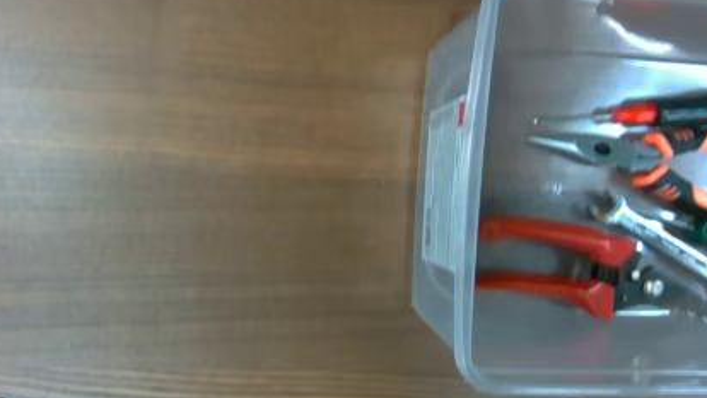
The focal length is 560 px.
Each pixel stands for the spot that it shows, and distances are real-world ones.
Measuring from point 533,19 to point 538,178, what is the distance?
95mm

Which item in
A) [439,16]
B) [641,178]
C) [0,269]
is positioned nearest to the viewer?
[0,269]

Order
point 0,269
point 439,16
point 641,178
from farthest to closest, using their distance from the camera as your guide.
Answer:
1. point 641,178
2. point 439,16
3. point 0,269

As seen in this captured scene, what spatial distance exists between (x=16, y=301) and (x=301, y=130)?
0.188 metres

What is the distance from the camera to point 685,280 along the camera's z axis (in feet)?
1.251

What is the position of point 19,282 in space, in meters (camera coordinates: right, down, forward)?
(-0.187, 0.047, 0.289)

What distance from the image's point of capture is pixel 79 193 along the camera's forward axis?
11.59 inches

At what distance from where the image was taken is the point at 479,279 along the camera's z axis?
0.346 m

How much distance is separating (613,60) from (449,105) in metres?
0.156

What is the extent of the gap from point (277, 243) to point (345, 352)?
79mm

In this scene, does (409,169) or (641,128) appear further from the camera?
(641,128)

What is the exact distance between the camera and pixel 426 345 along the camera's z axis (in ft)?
1.127

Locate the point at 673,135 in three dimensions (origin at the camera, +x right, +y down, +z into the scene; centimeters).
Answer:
(19.4, -3.8, 36.3)

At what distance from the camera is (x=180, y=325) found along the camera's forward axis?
31.0cm

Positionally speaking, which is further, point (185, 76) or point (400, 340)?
point (400, 340)

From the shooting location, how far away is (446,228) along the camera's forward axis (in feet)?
0.877

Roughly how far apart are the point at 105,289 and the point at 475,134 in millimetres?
215

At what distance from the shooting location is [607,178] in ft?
1.201

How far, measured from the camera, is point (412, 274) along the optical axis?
33.9cm

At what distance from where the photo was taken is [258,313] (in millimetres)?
320

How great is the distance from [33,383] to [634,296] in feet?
1.206

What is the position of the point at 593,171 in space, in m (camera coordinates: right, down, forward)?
(0.147, -0.016, 0.364)
